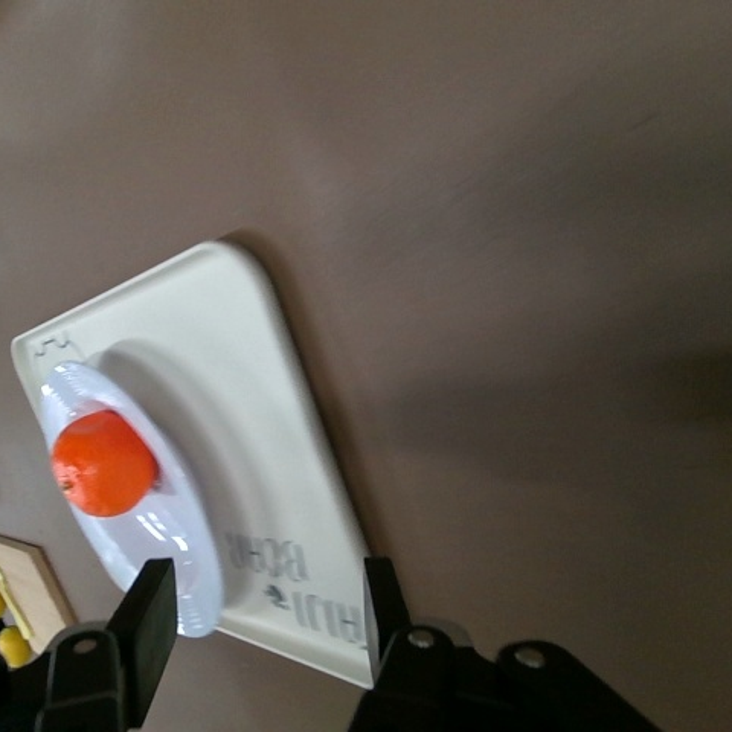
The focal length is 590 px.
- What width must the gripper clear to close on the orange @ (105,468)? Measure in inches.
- I'd put it at 2.8 in.
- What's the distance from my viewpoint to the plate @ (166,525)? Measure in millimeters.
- It's 474 mm away.
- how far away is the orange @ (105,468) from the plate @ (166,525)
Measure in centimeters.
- It comes to 9.4 cm.
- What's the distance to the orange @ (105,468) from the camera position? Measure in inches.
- Depth: 15.9 in.
